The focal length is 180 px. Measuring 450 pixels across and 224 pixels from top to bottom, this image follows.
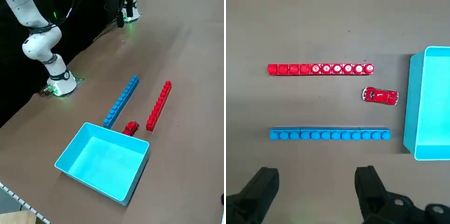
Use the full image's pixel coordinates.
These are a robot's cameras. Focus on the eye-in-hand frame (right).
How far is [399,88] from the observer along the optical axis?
600 millimetres

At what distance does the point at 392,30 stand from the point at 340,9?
0.17m

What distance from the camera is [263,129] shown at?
0.58 m

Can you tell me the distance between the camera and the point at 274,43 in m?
0.55

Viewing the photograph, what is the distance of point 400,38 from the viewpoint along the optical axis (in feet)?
1.88

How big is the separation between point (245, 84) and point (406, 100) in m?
0.52

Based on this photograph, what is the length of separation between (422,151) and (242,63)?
2.096ft

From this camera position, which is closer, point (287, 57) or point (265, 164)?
point (287, 57)

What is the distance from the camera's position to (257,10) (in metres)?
0.53

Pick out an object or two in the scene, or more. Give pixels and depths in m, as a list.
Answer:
- blue bar (330,135): 0.570 m
- red bar (320,69): 0.527 m
- toy car (380,96): 0.571 m

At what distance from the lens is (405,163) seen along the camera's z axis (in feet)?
2.12

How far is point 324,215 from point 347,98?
0.44 metres

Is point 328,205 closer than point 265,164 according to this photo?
No

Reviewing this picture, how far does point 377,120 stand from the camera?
2.009 feet

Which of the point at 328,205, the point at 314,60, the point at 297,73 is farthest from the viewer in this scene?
the point at 328,205

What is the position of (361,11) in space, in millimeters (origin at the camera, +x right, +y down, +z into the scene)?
(69, -305, 551)

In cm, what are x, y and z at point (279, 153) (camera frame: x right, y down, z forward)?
(-20.0, 14.1, 60.3)

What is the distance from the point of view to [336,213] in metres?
0.66
